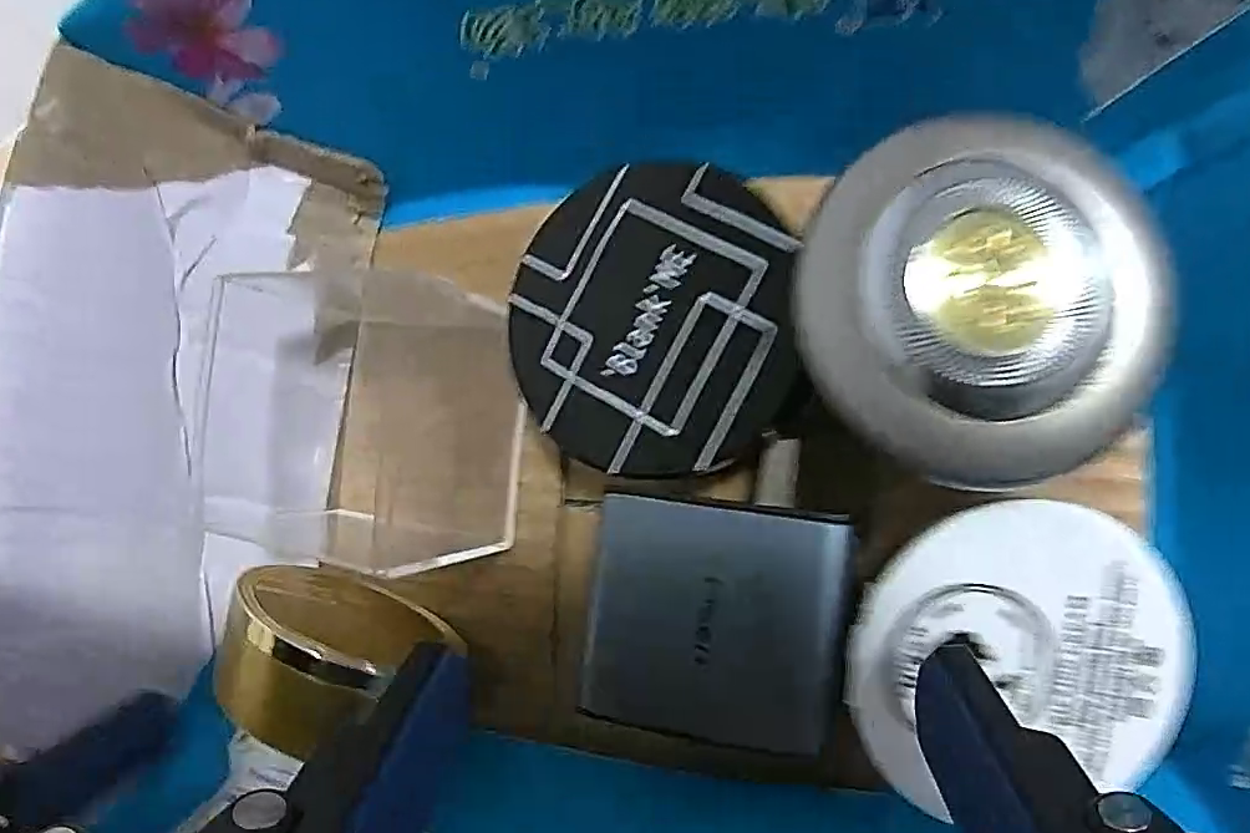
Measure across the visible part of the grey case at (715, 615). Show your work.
Actual size ≈ 4.9 cm
Opposite edges: (699, 742), (731, 503)
Size in the image = √((731 − 699)² + (742 − 503)²) = 241 px
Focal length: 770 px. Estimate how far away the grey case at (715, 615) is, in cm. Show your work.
Depth = focal length × actual size / size in the image = 770 × 4.9 / 241 = 15.7 cm
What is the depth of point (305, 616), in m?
0.163
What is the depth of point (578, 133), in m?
0.169
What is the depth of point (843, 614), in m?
0.143
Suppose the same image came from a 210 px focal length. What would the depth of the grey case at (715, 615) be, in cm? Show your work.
Depth = focal length × actual size / size in the image = 210 × 4.9 / 241 = 4.3 cm
